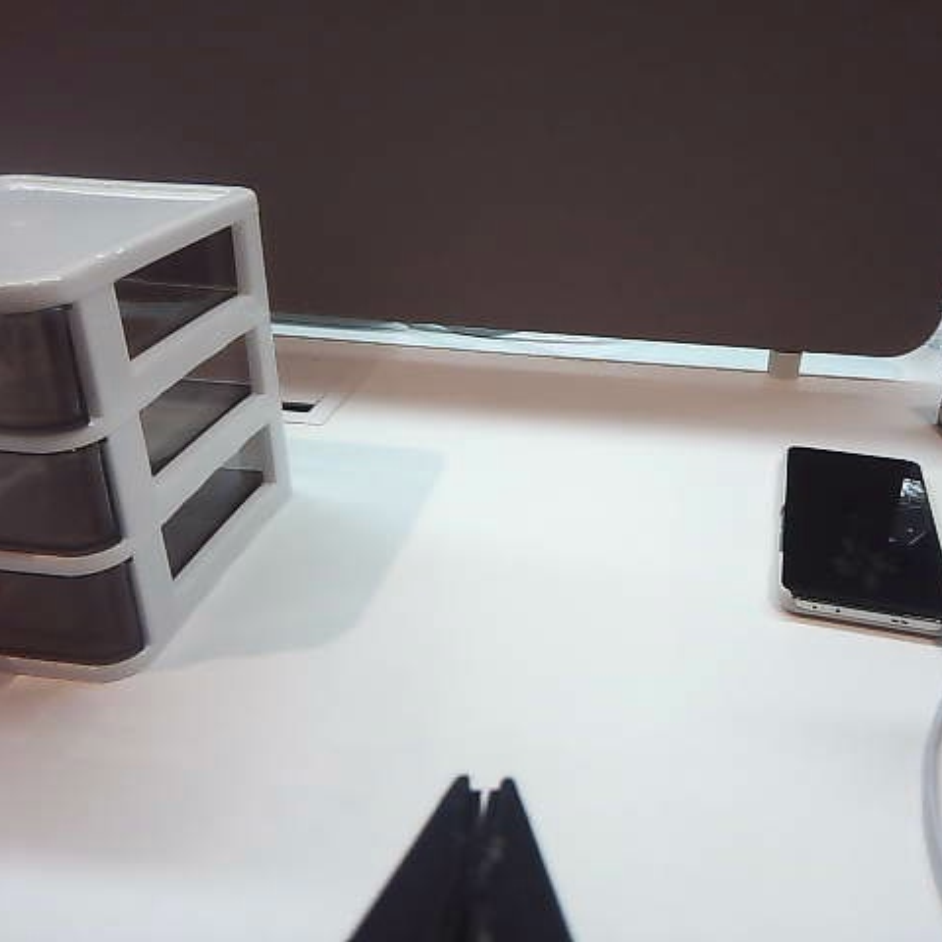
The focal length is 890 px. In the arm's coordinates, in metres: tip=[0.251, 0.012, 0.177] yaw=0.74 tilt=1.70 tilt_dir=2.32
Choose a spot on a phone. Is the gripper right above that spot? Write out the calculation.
Phone: at (864, 536)
Going straight down, the gripper lands: below the picture
Gap right in the picture ≈ 0.156 m
Gap up in the picture ≈ 0.329 m
Picture right, in the arm's axes = (cos(yaw), sin(yaw)) = (cos(0.74), sin(0.74)) = (0.738, 0.674)
Picture up, in the arm's axes = (-sin(yaw), cos(yaw)) = (-0.674, 0.738)
Move = gap right * picture right + gap up * picture up = 0.156 * (0.738, 0.674) + 0.329 * (-0.674, 0.738) = (-0.107, 0.348) m
Target = tip + move = (0.251, 0.012) + (-0.107, 0.348) = (0.144, 0.360) m
Length of the move = sqrt((-0.107)^2 + 0.348^2) = 0.364 m
Lined up (within 0.02 m)? 0.364 >= 0.02, so no
